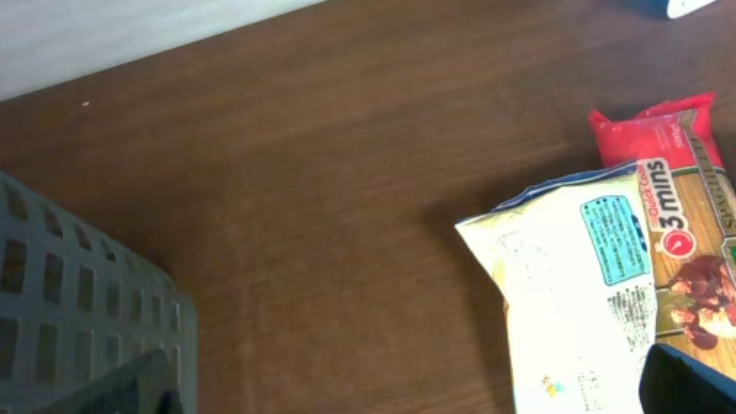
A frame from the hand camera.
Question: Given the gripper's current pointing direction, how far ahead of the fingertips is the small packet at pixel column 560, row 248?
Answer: 21 centimeters

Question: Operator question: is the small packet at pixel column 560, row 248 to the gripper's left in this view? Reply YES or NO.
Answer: NO

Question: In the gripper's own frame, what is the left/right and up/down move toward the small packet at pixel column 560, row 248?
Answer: right: 10 centimeters and down: 10 centimeters

